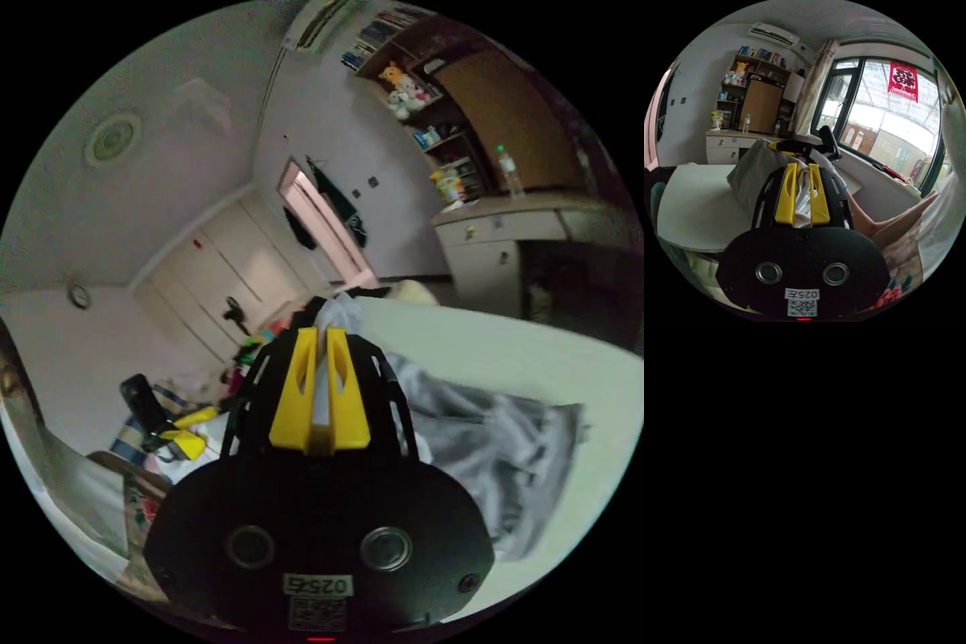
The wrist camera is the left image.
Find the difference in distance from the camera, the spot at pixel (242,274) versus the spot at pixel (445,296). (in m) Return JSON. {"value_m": 1.68}
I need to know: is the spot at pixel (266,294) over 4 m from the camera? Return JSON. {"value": false}
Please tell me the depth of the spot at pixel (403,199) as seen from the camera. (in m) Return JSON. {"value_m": 1.41}
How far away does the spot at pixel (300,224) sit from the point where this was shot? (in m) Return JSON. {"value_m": 2.89}
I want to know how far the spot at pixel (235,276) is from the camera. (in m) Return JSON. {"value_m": 3.17}
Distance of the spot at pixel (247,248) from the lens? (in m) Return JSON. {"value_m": 3.13}
